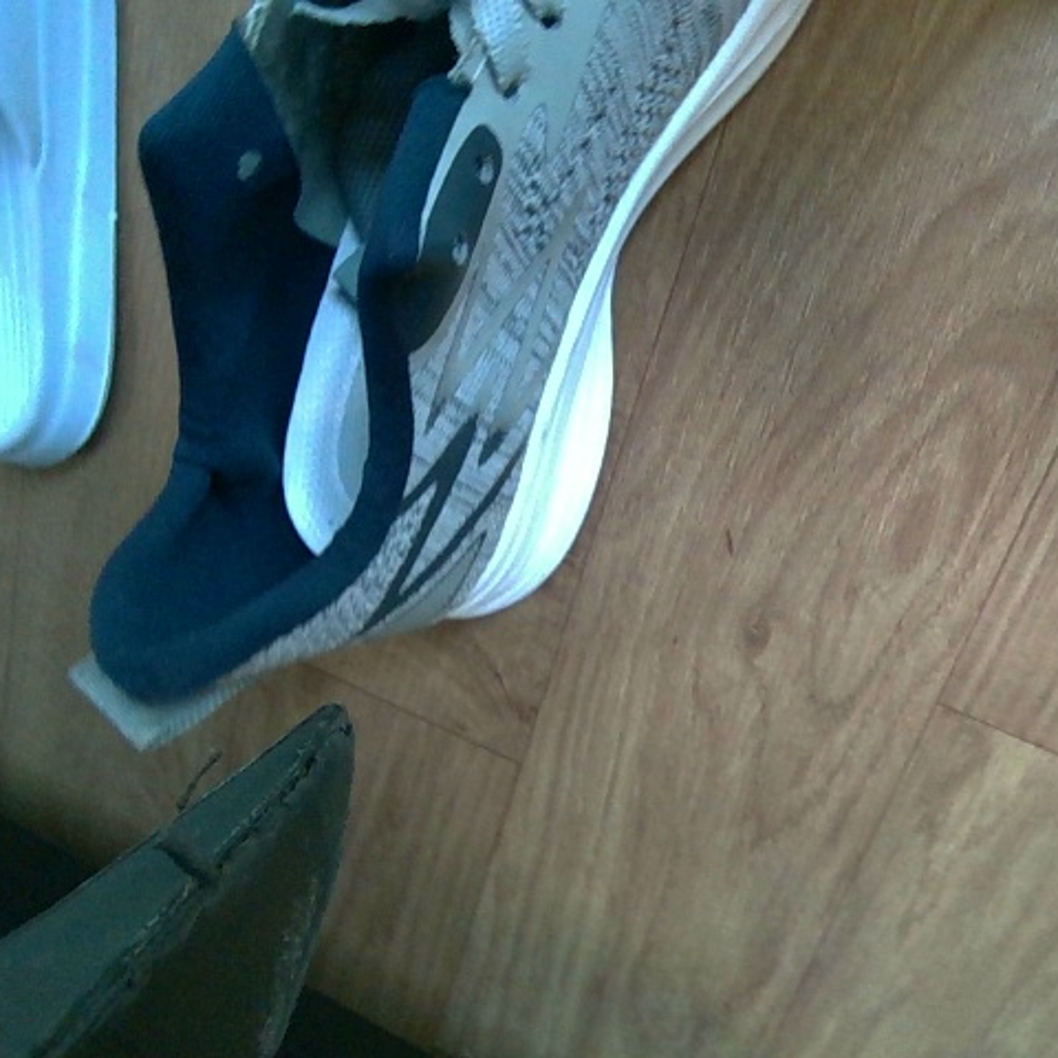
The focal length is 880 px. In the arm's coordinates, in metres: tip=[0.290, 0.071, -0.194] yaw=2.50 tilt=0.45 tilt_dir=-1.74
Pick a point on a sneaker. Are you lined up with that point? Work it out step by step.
Sneaker: pixel (437, 331)
Spot straight below the gripper: (787, 560)
Error right in the image ≈ -0.056 m
Error up in the image ≈ 0.051 m
Image right, in the arm's axes = (cos(yaw), sin(yaw)) = (cos(2.50), sin(2.50)) = (-0.801, 0.598)
Image up, in the arm's axes = (-sin(yaw), cos(yaw)) = (-0.598, -0.801)
Move = error right * image right + error up * image up = -0.056 * (-0.801, 0.598) + 0.051 * (-0.598, -0.801) = (0.014, -0.074) m
New position = tip + move = (0.290, 0.071) + (0.014, -0.074) = (0.304, -0.003) m
Distance to move = sqrt(0.014^2 + (-0.074)^2) = 0.075 m
Lined up (within 0.02 m)? 0.075 >= 0.02, so no
